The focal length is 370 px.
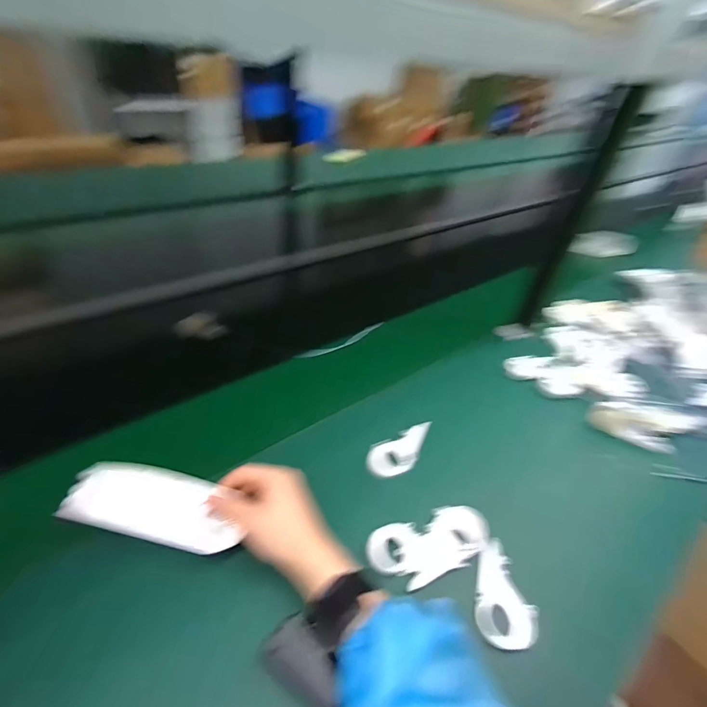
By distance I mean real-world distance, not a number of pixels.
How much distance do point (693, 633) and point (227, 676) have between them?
0.894m

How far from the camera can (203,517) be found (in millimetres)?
370

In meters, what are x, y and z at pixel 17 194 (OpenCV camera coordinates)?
(-1.052, -0.496, 1.166)

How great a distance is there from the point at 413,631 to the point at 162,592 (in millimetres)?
328

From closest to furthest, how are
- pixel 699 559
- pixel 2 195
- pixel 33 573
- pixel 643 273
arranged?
pixel 33 573 → pixel 699 559 → pixel 643 273 → pixel 2 195

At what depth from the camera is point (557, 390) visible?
23.41 inches

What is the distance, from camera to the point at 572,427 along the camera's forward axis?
1.866 ft

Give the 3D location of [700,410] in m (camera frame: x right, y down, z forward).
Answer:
(0.541, 0.088, 0.581)

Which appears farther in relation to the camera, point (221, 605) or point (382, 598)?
point (221, 605)

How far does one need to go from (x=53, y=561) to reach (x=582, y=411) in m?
0.716

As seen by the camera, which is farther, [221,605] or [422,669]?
[221,605]

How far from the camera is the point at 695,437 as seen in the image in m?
0.539

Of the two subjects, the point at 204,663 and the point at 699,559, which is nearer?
the point at 204,663

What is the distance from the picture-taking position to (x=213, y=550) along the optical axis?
35.3 cm

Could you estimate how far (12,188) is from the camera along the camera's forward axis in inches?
44.82

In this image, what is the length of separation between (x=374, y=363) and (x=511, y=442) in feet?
0.865

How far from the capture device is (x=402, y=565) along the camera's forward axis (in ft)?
1.242

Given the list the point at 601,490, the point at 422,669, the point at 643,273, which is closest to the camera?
the point at 422,669

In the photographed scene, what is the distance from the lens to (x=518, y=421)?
23.89 inches

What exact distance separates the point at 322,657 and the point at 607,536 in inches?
16.22

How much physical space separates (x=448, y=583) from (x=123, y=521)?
1.066 ft

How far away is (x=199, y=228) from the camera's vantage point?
1.893 metres

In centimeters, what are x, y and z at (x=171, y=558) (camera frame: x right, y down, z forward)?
(-22.8, 25.7, 46.7)
